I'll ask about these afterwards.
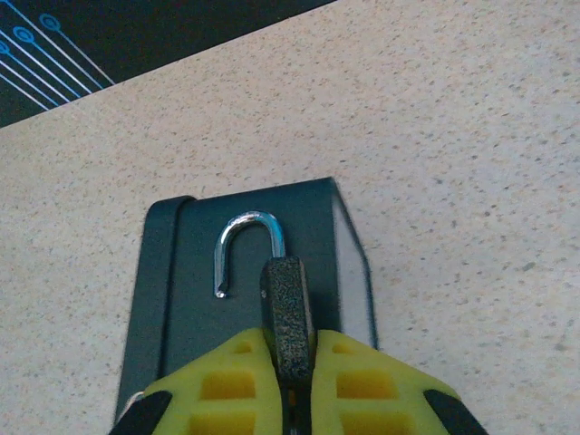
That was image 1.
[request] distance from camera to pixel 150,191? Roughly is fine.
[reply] 0.33 m
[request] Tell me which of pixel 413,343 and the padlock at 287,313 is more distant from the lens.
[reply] pixel 413,343
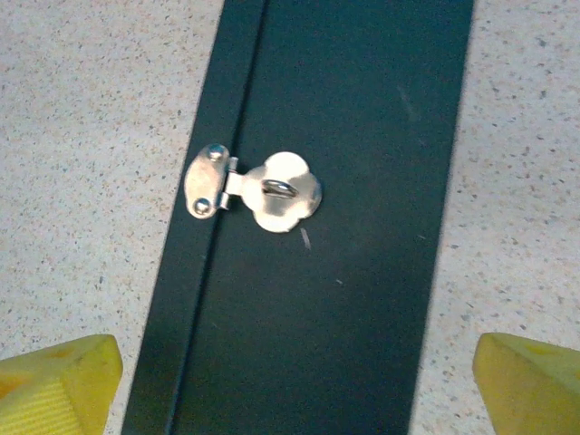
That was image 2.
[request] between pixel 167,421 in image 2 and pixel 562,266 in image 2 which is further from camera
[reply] pixel 562,266 in image 2
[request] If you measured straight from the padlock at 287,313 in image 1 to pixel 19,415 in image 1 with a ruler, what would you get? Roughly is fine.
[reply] 0.33 m
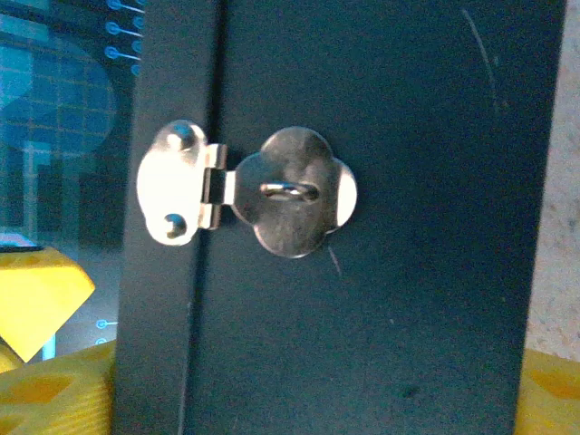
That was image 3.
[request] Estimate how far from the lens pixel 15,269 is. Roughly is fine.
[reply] 0.16 m
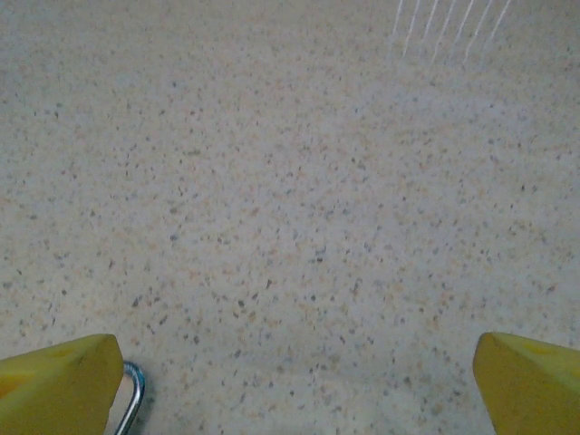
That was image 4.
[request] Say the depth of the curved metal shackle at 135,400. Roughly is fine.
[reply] 0.14 m
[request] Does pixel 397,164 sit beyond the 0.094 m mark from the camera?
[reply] yes
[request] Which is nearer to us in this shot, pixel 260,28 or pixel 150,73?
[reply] pixel 150,73
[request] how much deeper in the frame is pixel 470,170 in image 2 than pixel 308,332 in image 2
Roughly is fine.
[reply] 0.11 m
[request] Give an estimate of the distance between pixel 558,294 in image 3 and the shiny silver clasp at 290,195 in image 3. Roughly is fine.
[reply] 0.12 m
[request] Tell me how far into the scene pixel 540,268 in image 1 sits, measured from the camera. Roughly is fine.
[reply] 0.20 m
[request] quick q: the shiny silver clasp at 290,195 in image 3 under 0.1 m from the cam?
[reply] yes
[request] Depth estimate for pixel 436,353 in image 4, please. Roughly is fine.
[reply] 0.15 m
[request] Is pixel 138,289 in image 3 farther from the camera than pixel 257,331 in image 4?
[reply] no
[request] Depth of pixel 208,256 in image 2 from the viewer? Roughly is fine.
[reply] 0.10 m
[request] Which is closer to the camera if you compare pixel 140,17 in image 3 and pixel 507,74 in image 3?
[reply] pixel 507,74 in image 3
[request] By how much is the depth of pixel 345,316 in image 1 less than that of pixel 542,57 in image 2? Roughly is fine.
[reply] 0.09 m
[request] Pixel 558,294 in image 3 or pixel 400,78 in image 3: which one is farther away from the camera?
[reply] pixel 558,294 in image 3
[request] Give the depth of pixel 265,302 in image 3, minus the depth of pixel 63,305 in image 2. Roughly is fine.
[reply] -0.21 m
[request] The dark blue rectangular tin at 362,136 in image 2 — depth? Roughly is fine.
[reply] 0.10 m
